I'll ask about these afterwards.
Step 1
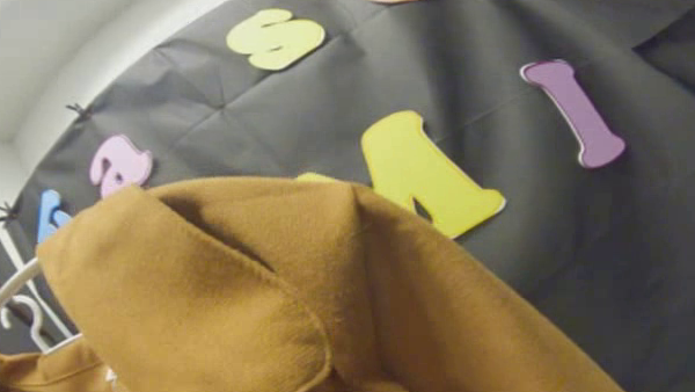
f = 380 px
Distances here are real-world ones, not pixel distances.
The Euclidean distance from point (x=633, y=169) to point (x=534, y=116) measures 10 in.
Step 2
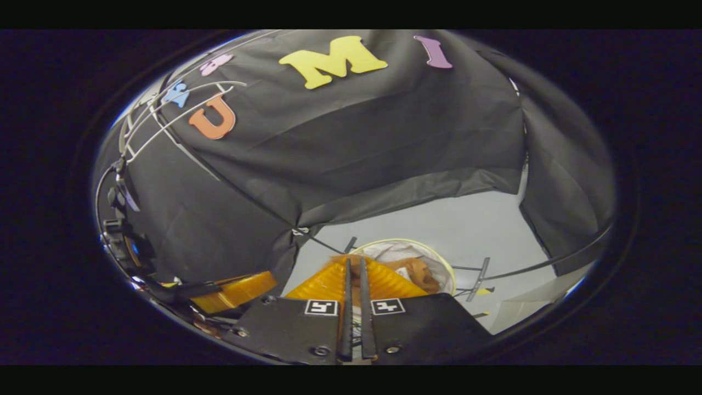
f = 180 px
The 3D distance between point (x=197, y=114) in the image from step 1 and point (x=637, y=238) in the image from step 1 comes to 44 in.
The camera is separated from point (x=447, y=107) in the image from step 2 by 25 in.
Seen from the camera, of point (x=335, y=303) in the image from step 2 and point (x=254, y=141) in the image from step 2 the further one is point (x=254, y=141) in the image from step 2.
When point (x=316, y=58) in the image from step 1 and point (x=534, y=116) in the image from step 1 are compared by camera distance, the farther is point (x=316, y=58) in the image from step 1.
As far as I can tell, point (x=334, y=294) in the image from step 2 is 4 in from the camera.
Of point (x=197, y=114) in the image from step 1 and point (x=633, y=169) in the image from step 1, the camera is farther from point (x=197, y=114) in the image from step 1.
